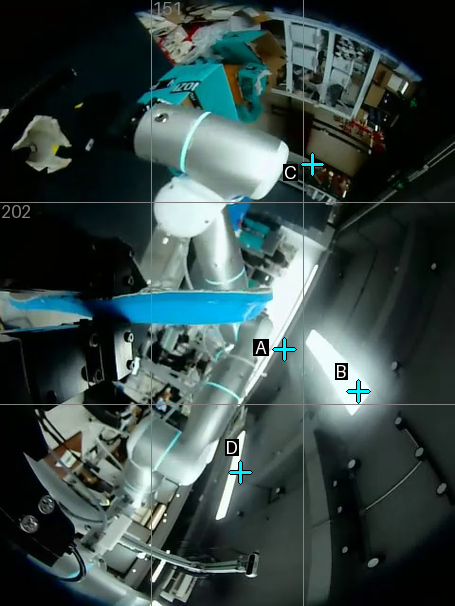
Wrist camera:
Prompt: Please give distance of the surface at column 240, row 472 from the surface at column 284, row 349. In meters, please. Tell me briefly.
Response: Straight line: 3.29 m.

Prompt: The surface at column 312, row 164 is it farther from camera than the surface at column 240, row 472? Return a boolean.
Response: False

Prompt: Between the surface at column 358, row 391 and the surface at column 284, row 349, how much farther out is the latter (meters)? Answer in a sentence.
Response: It's 3.33 m farther away.

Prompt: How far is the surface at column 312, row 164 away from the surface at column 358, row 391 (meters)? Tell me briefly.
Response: Around 4.13 m, point to point.

